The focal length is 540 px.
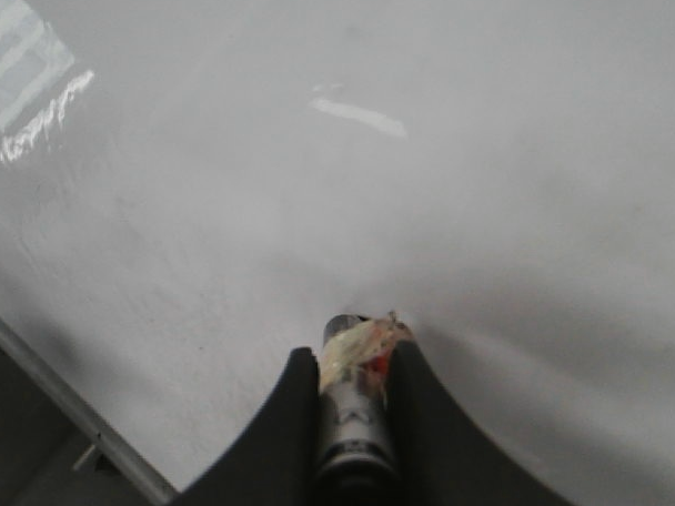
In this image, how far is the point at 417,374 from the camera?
3.72 inches

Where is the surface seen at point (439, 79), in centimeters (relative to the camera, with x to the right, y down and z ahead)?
(3.4, -5.9, 18.2)

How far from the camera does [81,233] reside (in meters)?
0.311

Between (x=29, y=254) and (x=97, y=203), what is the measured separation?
9.3 centimetres

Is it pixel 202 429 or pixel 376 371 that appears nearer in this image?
pixel 376 371

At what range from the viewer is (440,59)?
18.2 centimetres

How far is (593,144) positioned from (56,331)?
325 millimetres

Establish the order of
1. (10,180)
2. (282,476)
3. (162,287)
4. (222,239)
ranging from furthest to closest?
(10,180) → (162,287) → (222,239) → (282,476)

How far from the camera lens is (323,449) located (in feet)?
0.268

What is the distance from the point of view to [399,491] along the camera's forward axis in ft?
0.215

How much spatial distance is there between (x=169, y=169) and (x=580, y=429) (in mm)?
198

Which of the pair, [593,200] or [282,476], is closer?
[282,476]

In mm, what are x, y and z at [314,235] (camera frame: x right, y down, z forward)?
(-9, -7, 212)

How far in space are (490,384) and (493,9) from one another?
0.128m

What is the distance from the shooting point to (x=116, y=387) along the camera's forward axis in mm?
321

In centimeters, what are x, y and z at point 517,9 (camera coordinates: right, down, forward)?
(5.9, -7.9, 17.6)

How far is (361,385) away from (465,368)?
0.363 ft

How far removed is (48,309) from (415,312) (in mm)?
259

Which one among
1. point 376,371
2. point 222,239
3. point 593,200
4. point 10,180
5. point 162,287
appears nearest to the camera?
point 376,371

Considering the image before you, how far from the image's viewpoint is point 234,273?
24.3 centimetres

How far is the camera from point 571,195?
0.172 meters

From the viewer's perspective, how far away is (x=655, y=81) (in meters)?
0.159

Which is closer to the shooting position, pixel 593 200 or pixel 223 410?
pixel 593 200
